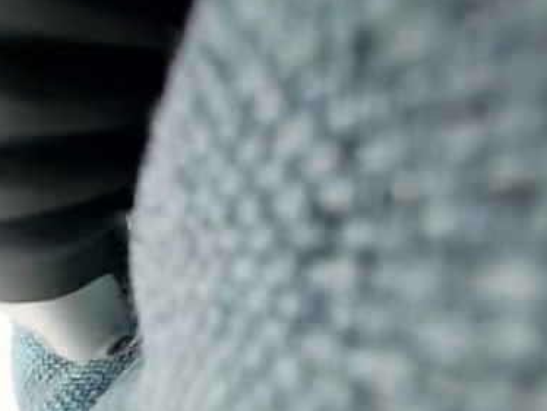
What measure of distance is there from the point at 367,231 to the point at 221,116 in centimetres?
2.0

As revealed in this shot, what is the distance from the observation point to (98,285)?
0.080 m

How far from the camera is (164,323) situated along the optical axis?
6.2cm

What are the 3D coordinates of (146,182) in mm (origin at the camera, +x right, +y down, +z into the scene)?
(-17, -3, 62)

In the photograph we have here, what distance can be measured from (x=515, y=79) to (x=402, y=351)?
1.01 inches

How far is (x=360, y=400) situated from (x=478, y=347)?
1.2 cm

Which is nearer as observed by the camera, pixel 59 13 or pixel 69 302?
pixel 59 13

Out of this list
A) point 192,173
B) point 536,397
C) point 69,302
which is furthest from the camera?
point 69,302

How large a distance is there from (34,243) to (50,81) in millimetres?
32

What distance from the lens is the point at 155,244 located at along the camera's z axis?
0.209 ft

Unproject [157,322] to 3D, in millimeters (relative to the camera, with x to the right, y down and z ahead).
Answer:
(-16, 17, 64)

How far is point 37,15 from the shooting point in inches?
1.77

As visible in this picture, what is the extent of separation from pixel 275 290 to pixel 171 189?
2.1cm

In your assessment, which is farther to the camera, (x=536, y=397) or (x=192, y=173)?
(x=192, y=173)

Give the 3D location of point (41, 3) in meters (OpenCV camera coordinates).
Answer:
(-0.021, -0.019, 0.044)

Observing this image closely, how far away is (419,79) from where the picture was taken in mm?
39

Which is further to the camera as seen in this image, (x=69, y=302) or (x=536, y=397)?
(x=69, y=302)

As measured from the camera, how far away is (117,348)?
0.304 ft

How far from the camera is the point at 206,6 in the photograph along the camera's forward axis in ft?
0.137

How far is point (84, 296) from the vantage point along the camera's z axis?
3.18 inches

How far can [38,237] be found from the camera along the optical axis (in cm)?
7.2

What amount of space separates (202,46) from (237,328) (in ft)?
0.101

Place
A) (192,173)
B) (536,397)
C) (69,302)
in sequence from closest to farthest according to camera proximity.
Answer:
(536,397), (192,173), (69,302)
